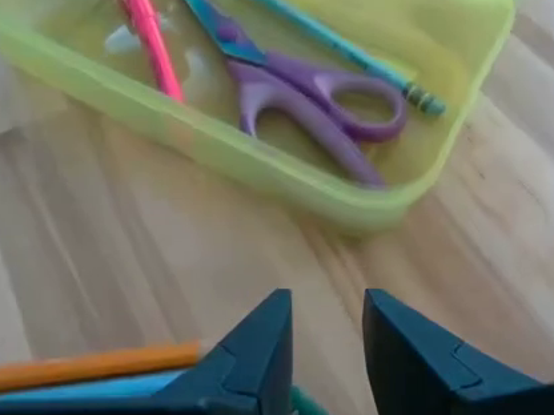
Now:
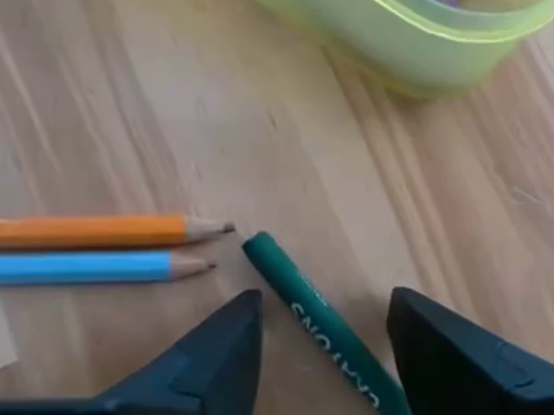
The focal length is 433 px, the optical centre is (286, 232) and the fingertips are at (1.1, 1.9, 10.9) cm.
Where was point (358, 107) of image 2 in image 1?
[318, 247]
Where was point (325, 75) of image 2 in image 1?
[290, 227]
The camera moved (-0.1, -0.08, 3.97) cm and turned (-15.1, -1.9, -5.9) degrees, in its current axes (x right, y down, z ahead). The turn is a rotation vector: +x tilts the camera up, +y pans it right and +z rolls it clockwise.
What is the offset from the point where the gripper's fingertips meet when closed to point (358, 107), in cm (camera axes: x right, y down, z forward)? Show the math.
Match in image 1: (318, 247)
Lens distortion: small
Corrected for the turn = (318, 247) rotated by (15.1, 1.9, 5.9) degrees = (338, 135)
Disparity in y = 135 − 107 = 28 px
Pixels from centre = 135 − 232 = -97 px
Depth = (focal length × move down − pixels from centre × move ahead) / disparity = (433 × (-0.08) − (-97) × 3.97) / 28 = (-34.64 − (-385.09)) / 28 = 350.45 / 28 = 12.5 cm
Right of the camera = (x − centre x) × depth / focal length = (358 − 286) × 12.5 / 433 = 2.1 cm
Down from the camera = (y − centre y) × depth / focal length = (107 − 232) × 12.5 / 433 = -3.6 cm
Offset = (right, down, depth) − fingertips = (2.1, -3.6, 12.5) − (1.1, 1.9, 10.9) = (1.0, -5.5, 1.6) cm
Between the fingers? no
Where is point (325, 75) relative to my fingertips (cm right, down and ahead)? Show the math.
Match in image 1: (290, 227)
Lens distortion: small
Corrected for the turn = (290, 227) rotated by (15.1, 1.9, 5.9) degrees = (311, 111)
Disparity in y = 111 − 75 = 36 px
Pixels from centre = 111 − 232 = -121 px
Depth = (focal length × move down − pixels from centre × move ahead) / disparity = (433 × (-0.08) − (-121) × 3.97) / 36 = (-34.64 − (-480.37)) / 36 = 445.73 / 36 = 12.4 cm
Right of the camera = (x − centre x) × depth / focal length = (325 − 286) × 12.4 / 433 = 1.1 cm
Down from the camera = (y − centre y) × depth / focal length = (75 − 232) × 12.4 / 433 = -4.5 cm
Offset = (right, down, depth) − fingertips = (1.1, -4.5, 12.4) − (1.1, 1.9, 10.9) = (0.0, -6.4, 1.5) cm
Between the fingers? no
